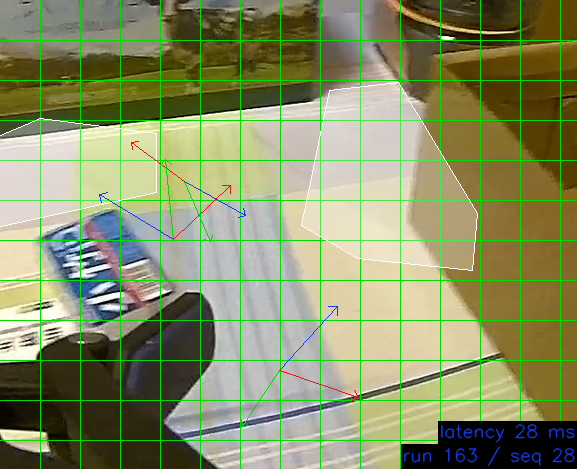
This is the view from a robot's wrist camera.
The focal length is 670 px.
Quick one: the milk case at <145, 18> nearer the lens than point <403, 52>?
Yes.

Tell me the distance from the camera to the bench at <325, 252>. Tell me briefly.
Maybe 440 mm.

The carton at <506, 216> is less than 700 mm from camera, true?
Yes.

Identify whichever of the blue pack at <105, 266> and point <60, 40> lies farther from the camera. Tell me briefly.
Looks like point <60, 40>.

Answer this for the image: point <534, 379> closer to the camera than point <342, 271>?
Yes.

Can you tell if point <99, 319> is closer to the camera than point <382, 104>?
Yes.

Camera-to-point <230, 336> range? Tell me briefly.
386 mm or so.

